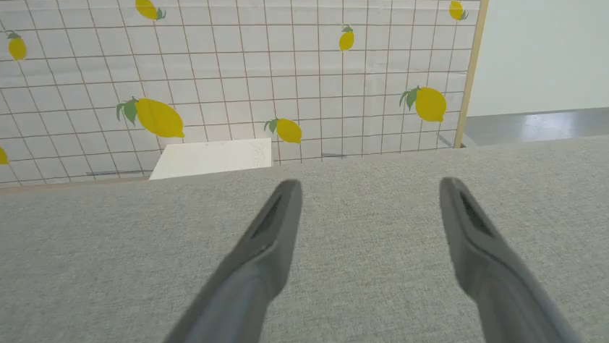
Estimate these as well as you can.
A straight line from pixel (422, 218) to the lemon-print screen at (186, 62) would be 61.6 cm long.
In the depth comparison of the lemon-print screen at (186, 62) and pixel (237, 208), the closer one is pixel (237, 208).
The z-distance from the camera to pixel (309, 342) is 15.3 cm.
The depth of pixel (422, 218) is 21.8 cm.
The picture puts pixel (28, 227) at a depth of 24.6 cm.
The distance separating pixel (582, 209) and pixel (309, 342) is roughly 20.1 cm.
